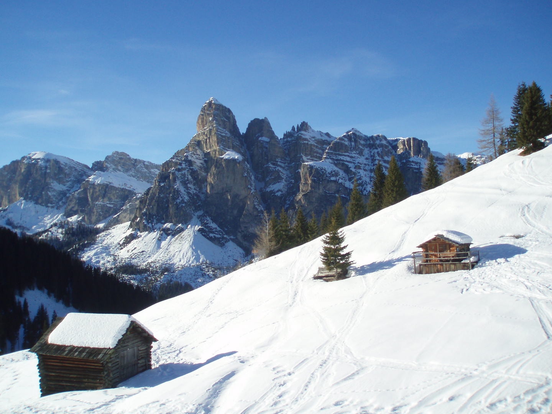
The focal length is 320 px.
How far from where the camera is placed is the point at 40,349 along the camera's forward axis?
55.1 feet

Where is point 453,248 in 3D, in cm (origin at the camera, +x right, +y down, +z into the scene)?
(1330, 315, 2389)

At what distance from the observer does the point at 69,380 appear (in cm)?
1641

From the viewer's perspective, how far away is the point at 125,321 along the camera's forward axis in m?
17.1

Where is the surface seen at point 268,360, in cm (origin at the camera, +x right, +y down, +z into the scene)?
(-36, 697, 1443)

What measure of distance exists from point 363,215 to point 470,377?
142 ft

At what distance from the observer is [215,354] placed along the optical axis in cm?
1886

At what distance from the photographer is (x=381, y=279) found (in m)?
24.5

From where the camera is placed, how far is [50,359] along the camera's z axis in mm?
16688

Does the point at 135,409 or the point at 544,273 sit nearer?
the point at 135,409

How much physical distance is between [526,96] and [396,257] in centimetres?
3128

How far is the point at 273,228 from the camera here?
4759 centimetres

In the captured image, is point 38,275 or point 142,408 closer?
point 142,408

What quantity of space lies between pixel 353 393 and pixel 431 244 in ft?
58.0

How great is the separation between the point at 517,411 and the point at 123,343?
1660cm

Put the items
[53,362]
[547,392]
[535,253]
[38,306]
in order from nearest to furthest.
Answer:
[547,392] < [53,362] < [535,253] < [38,306]

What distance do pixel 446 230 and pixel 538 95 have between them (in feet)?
101

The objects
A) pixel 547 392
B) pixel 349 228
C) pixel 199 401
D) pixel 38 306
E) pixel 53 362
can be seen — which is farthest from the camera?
pixel 38 306

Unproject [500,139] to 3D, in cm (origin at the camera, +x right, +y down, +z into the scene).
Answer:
(3753, -1125, 5325)

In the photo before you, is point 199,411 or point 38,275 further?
point 38,275

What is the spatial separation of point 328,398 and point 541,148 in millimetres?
46561

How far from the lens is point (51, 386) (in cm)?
1661

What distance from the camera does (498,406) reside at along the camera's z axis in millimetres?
8359
